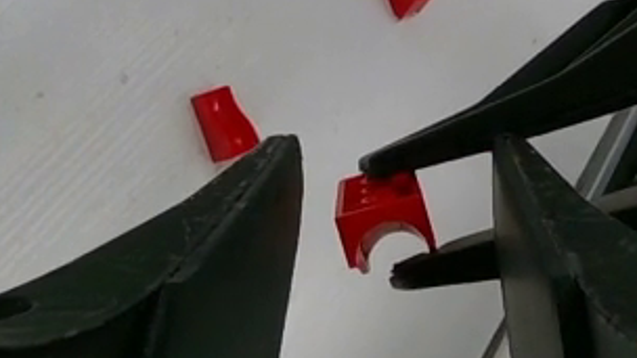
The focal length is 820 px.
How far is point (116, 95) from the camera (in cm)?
34.5
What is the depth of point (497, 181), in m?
0.129
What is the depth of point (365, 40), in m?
0.437
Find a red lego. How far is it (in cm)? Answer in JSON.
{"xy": [378, 208], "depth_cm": 14.8}
